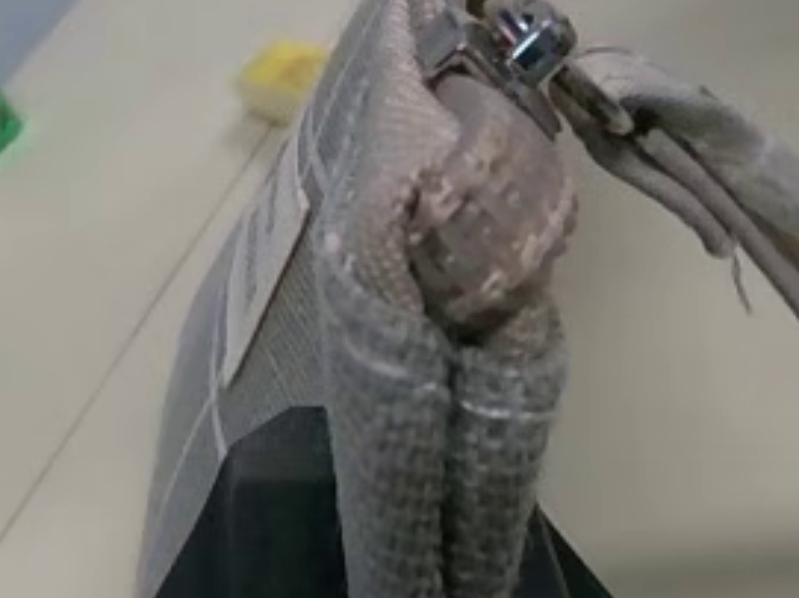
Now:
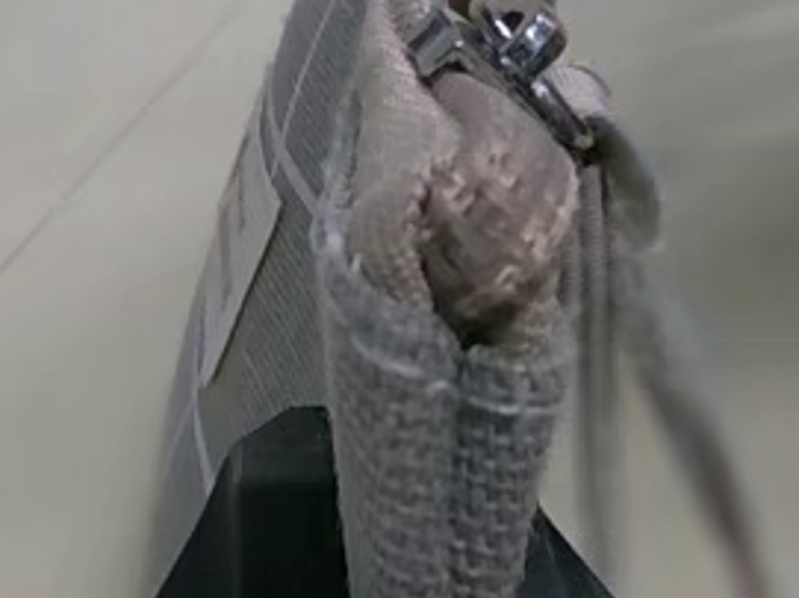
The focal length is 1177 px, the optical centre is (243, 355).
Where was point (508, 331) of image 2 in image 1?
on the gripper
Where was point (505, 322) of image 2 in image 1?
on the gripper
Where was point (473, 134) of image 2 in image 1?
on the gripper
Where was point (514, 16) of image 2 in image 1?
on the gripper
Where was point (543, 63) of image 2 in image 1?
on the gripper
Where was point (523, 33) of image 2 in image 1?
on the gripper
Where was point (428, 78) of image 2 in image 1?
on the gripper
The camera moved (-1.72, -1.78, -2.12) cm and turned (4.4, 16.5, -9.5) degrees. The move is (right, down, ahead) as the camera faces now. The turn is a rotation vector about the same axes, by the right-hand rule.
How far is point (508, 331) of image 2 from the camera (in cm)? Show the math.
Same point in image 1: it moves with the camera, so can't triangulate
Depth by eye ≈ 6.0 cm
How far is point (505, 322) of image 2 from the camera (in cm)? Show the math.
Same point in image 1: it moves with the camera, so can't triangulate
Depth by eye ≈ 6.0 cm
